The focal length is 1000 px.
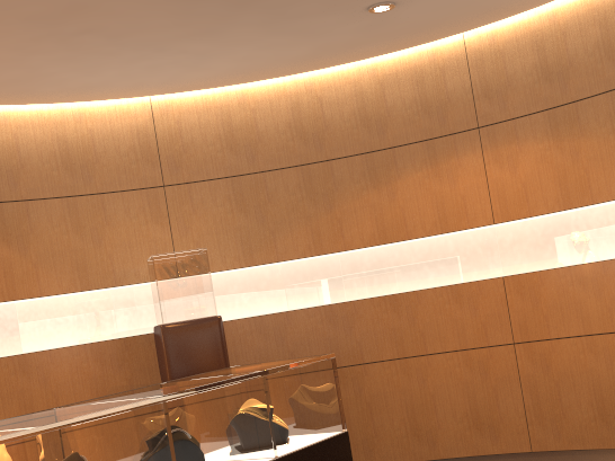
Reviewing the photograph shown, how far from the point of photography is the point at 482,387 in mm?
7658

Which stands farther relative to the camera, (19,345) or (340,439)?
(19,345)

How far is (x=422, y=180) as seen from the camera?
25.8ft

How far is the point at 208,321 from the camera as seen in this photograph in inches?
283

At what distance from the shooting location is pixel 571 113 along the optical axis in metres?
7.17

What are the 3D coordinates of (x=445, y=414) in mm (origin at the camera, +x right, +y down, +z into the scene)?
(1086, 1444, 7781)

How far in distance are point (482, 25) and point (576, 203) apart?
58.9 inches

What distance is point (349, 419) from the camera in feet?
26.2

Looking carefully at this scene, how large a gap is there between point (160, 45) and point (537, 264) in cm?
314

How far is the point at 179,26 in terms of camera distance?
6.31 meters

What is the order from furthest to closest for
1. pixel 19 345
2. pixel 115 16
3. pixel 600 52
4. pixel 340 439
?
pixel 19 345, pixel 600 52, pixel 115 16, pixel 340 439

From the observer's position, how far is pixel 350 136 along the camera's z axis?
318 inches

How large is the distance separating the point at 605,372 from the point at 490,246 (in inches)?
50.3

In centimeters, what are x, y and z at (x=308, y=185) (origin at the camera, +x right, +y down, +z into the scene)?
(1, -36, 812)

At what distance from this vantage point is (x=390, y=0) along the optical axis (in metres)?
6.48

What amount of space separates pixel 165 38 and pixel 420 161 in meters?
2.36

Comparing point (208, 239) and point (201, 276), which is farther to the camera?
point (208, 239)

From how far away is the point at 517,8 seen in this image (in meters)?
7.16

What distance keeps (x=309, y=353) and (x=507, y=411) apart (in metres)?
1.64

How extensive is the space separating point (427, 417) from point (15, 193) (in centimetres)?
362

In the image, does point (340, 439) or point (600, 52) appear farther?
point (600, 52)

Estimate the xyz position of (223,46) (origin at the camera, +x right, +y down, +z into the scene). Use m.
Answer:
(-0.57, -1.26, 6.93)

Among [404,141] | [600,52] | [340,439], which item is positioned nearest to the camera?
[340,439]
